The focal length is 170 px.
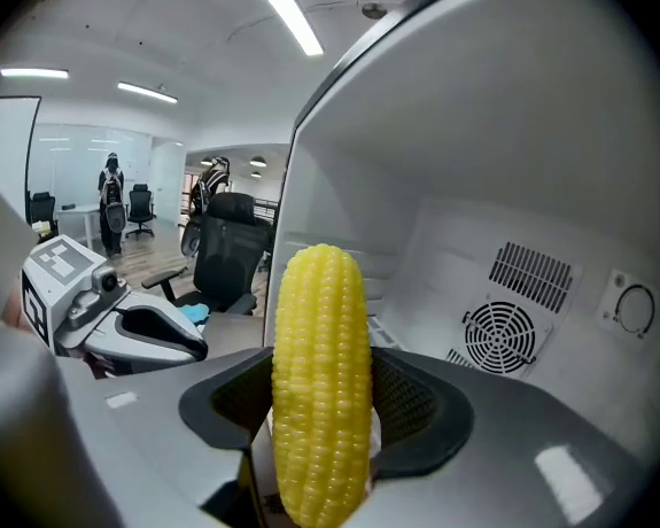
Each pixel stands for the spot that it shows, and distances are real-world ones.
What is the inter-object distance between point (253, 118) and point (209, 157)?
6.047ft

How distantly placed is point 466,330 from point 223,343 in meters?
0.532

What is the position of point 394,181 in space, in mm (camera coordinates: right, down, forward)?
(86, -108, 210)

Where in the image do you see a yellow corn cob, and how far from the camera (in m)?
[320,388], 0.066 m

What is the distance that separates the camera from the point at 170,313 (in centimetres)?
13.5

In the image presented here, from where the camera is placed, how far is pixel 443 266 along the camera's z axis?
0.221 metres

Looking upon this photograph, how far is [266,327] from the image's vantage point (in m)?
0.228

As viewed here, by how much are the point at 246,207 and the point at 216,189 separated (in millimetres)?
1298

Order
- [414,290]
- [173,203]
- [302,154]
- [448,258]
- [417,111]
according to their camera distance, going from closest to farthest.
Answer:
[417,111] → [302,154] → [448,258] → [414,290] → [173,203]

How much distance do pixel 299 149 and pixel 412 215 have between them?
19.0 centimetres

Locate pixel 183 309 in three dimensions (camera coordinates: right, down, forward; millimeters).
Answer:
(-843, 269, 798)

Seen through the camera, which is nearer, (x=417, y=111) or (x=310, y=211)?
(x=417, y=111)

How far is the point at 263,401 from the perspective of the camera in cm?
7.0

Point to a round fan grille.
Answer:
[506,333]

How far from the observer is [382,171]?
0.638 feet

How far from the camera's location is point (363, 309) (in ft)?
0.307

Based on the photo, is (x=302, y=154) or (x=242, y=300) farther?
(x=242, y=300)

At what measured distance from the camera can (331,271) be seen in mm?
94

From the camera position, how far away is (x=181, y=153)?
310.5cm
